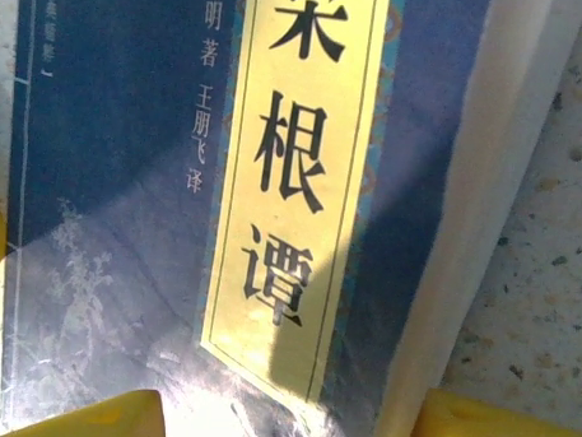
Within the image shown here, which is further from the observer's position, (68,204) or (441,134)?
(68,204)

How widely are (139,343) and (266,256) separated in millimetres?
48

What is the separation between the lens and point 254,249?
9.1cm

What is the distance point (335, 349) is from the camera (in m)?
0.084

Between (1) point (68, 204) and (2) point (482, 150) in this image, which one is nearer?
(2) point (482, 150)

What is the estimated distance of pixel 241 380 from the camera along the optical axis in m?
0.100

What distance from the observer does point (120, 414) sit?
78mm

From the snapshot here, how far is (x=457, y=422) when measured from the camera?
0.075 metres

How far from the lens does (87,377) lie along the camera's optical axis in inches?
5.22

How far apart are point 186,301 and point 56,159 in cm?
5.5

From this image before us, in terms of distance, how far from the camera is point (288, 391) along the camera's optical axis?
92 mm

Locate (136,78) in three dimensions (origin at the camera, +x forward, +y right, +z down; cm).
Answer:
(10.5, -3.3, -3.0)

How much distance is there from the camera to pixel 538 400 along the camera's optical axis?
9.3 centimetres

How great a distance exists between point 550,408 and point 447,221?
47 mm

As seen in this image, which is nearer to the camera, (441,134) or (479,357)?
(441,134)

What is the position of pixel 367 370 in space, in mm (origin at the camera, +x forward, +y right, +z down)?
(82, 12, 25)

